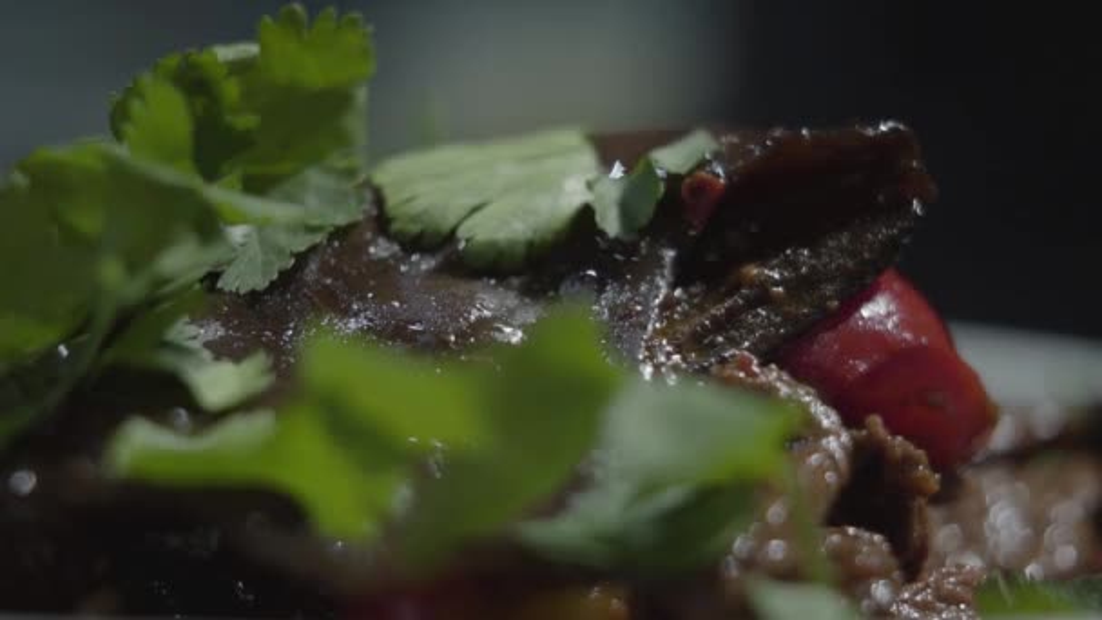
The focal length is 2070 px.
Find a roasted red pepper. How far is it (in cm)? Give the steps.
Location: (896, 370)
Edge pixels: (823, 321), (983, 434)
Span in the image = √((983 − 823)² + (434 − 321)²) = 196 px
Physical span ≈ 1.6 cm
Depth = focal length × physical span / span in the image = 2070 × 1.6 / 196 = 16.9 cm
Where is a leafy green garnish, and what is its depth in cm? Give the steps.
Location: (493, 454)
Edge pixels: (118, 437), (782, 465)
Span in the image = √((782 − 118)² + (465 − 437)²) = 665 px
Physical span ≈ 3.8 cm
Depth = focal length × physical span / span in the image = 2070 × 3.8 / 665 = 11.8 cm
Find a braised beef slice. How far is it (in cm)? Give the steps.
Location: (794, 236)
Edge pixels: (660, 356), (907, 131)
Span in the image = √((907 − 660)² + (356 − 131)²) = 334 px
Physical span ≈ 2.6 cm
Depth = focal length × physical span / span in the image = 2070 × 2.6 / 334 = 16.1 cm
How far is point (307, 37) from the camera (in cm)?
15.3
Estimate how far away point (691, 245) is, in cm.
16.3
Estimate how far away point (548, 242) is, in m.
0.161
